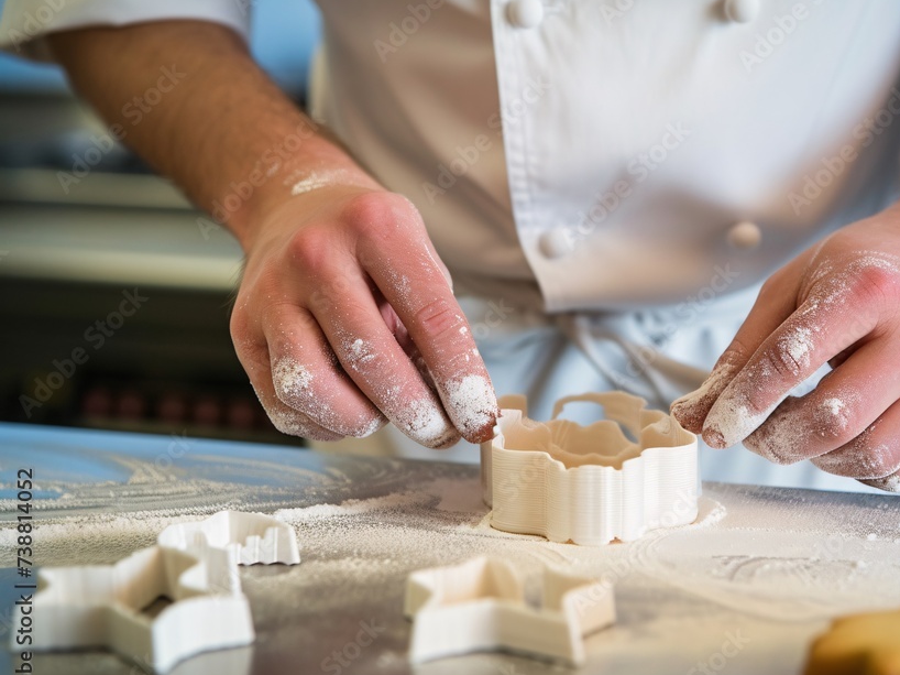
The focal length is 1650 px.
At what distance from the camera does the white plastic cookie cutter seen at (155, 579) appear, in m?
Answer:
0.606 meters
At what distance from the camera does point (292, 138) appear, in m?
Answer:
0.800 meters
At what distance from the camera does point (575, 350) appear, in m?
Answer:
0.879 meters
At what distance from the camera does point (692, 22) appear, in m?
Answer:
0.784 meters
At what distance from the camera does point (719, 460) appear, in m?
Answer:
0.869 meters
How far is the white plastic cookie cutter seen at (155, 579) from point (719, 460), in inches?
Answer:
13.9 inches
